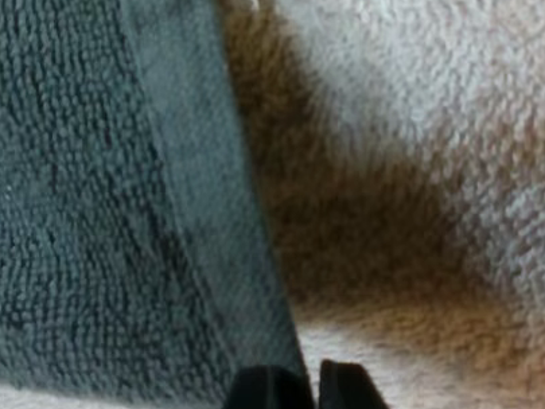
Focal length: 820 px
the depth at point (x=464, y=246)?
Answer:
approx. 142 mm
Depth reading at point (x=8, y=16)?
Answer:
approx. 144 mm
how far is point (x=86, y=221) from point (x=141, y=218) in real life
Answer:
approx. 12 mm
What's the distance between point (x=526, y=65) and point (x=8, y=16)?
Answer:
approx. 88 mm
Estimate the true distance between point (x=464, y=246) and point (x=76, y=198).
Answer:
approx. 70 mm
Is point (x=526, y=65) nearer the camera than point (x=86, y=221) is? Yes or no?
Answer:
yes
